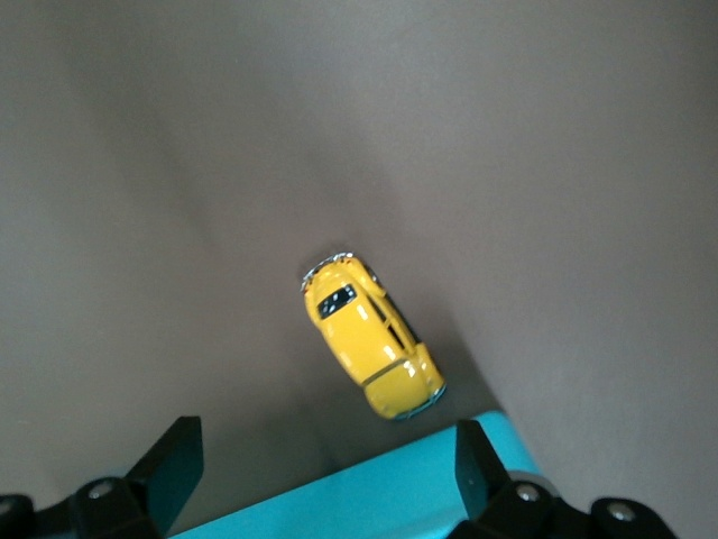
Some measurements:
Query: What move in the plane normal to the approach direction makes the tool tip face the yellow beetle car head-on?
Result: 0.5 inches right and 0.6 inches up, roughly.
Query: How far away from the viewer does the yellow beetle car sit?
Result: 9.8 inches.
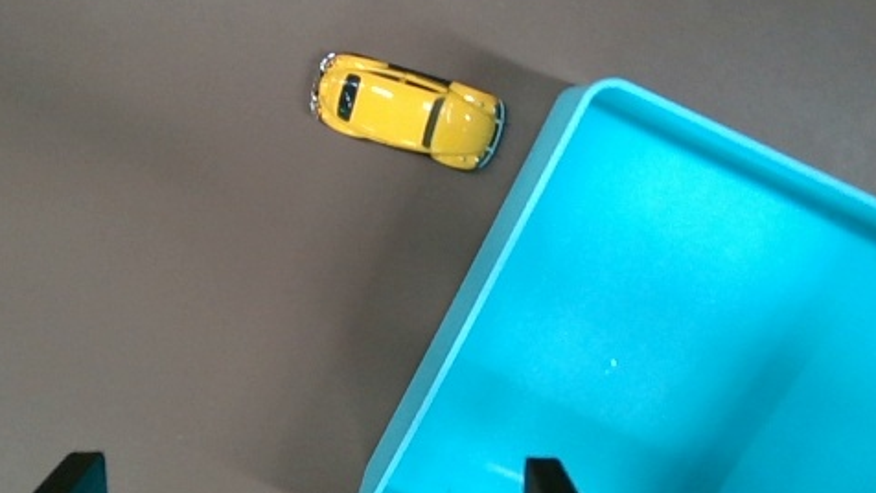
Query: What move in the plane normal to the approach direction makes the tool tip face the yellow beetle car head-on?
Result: 0.6 inches right and 3.8 inches up, roughly.
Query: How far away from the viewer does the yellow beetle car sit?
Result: 15.8 inches.
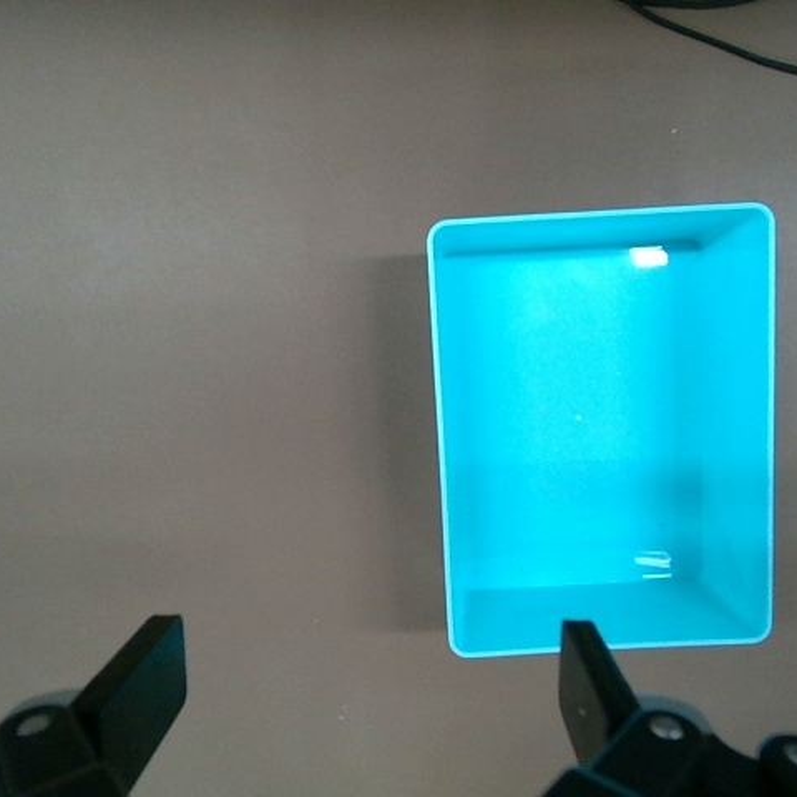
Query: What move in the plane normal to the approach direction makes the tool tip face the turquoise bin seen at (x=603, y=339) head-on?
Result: 6.6 inches right and 2.6 inches up, roughly.
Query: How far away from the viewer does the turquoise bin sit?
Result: 21.3 inches.
